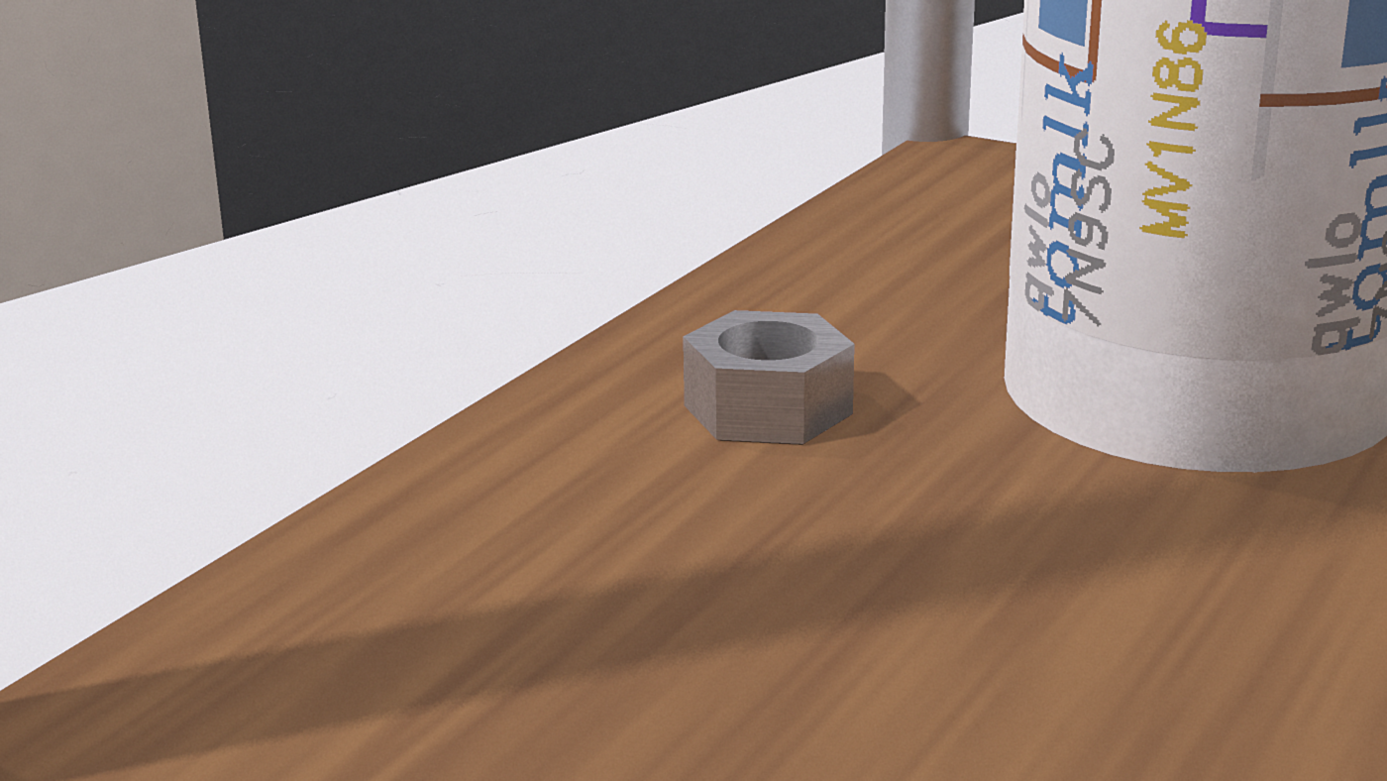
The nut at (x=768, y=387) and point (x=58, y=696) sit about 93 mm from each other.
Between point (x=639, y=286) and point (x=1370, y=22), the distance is 151 mm.
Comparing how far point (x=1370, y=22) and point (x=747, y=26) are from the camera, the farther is point (x=747, y=26).
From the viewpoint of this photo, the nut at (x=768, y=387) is 249 mm away.
